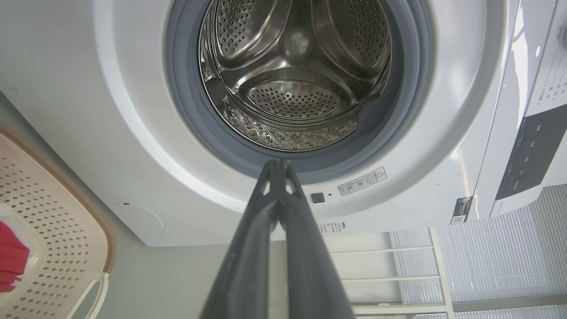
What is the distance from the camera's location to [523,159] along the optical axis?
1.005 feet

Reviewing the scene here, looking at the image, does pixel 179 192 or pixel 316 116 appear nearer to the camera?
pixel 179 192

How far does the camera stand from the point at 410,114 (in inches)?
11.73

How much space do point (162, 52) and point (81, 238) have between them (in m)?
0.33

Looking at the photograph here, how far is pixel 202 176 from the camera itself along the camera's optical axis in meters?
0.41

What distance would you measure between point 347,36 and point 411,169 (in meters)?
0.42

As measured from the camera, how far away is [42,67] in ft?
0.98

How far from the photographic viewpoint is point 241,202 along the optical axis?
42.8cm

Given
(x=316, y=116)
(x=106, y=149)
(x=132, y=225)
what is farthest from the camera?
(x=316, y=116)

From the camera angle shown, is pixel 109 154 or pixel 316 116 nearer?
pixel 109 154

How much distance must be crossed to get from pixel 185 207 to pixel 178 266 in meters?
0.36

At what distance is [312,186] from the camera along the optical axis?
1.292ft

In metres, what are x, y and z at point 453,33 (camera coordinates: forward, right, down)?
(0.239, 0.195, -0.136)

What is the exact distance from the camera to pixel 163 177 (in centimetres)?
39.5

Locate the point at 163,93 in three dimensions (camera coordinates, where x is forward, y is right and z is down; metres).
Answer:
(0.323, -0.177, -0.090)

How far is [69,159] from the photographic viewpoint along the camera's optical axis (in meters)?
0.40

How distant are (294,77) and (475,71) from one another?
475 millimetres

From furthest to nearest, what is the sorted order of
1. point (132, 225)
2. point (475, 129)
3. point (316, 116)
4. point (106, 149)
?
point (316, 116) > point (132, 225) > point (106, 149) > point (475, 129)

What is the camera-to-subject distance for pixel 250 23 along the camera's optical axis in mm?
604

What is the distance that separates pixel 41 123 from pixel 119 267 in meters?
0.35

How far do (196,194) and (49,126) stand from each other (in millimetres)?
276

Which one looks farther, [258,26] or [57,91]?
[258,26]

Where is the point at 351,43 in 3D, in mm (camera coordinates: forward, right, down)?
(592, 191, -302)
